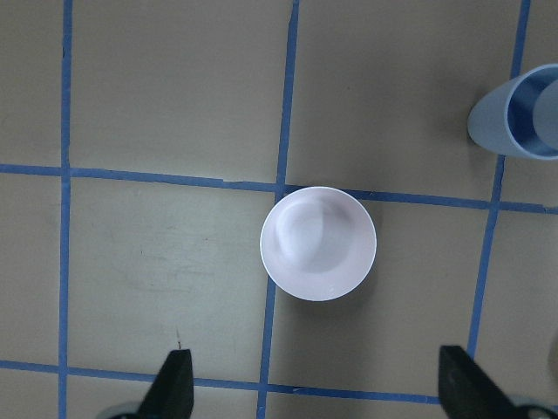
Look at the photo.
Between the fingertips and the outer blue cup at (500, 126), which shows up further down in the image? the fingertips
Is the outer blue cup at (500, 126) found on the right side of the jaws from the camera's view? yes
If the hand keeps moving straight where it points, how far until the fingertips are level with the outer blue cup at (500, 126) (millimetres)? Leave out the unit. 197
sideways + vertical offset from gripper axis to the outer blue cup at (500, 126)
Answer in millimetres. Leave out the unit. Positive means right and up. 176, 110
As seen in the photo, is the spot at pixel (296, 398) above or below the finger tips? below
